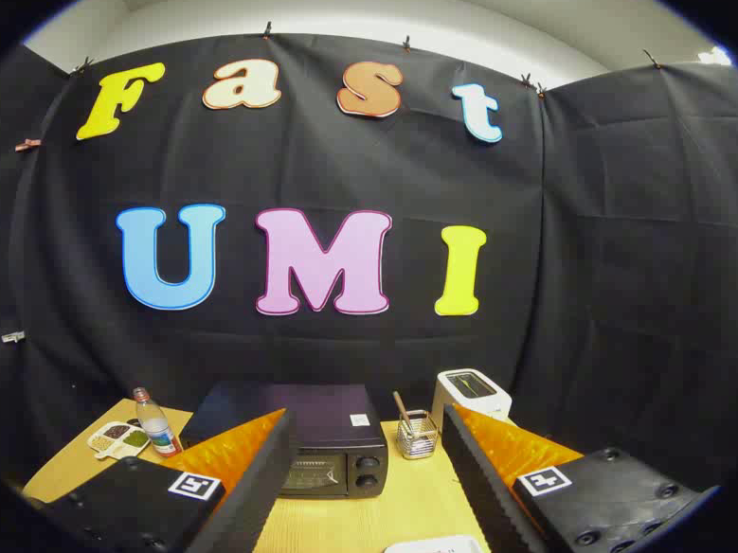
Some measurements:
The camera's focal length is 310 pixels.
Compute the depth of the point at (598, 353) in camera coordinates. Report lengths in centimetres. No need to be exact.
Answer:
69 centimetres
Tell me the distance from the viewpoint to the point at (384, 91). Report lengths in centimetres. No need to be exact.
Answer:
78 centimetres
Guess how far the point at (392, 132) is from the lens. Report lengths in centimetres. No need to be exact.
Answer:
80 centimetres
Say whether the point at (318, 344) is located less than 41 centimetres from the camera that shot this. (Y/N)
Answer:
N
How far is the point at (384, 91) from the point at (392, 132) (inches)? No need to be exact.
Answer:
7 inches
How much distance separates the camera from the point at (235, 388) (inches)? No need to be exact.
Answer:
21 inches
